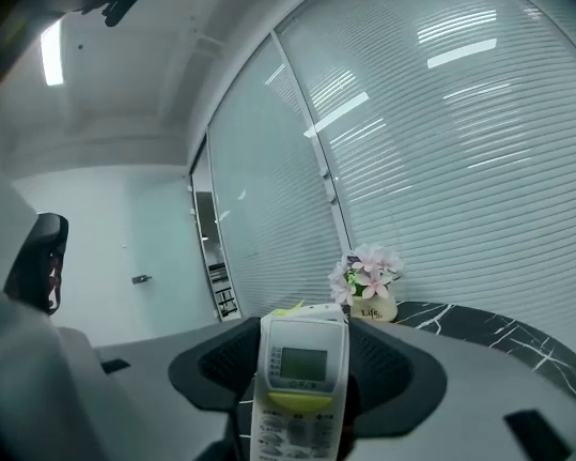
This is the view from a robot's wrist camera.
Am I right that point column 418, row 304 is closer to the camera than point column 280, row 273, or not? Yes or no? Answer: yes
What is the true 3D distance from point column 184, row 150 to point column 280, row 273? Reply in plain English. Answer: It's about 253 cm.
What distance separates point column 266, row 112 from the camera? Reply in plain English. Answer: I'd say 81 cm.
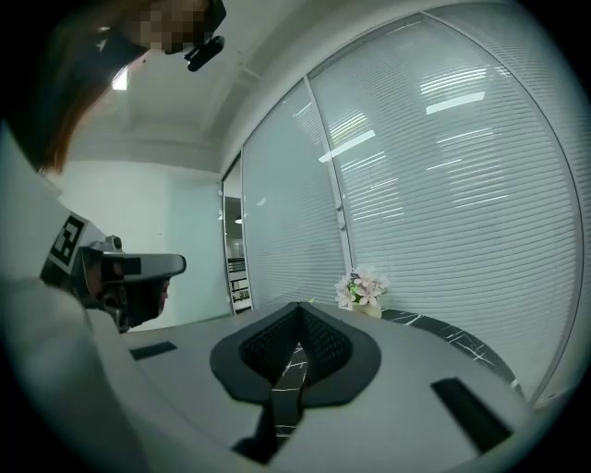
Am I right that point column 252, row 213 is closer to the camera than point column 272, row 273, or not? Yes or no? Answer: no
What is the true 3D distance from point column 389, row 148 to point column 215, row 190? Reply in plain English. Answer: It's about 245 cm.
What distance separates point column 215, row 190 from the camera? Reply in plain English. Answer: I'd say 211 cm.
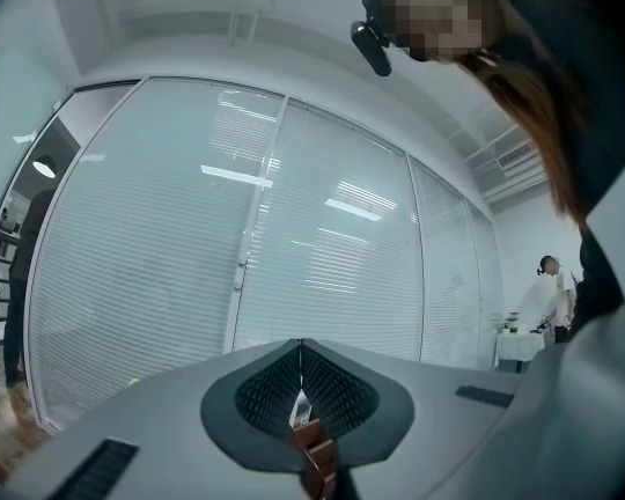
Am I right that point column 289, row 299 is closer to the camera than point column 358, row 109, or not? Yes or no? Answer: yes
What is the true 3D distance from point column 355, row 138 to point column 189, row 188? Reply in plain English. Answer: It's about 114 cm.
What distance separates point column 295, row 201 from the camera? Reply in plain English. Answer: I'd say 84 cm.
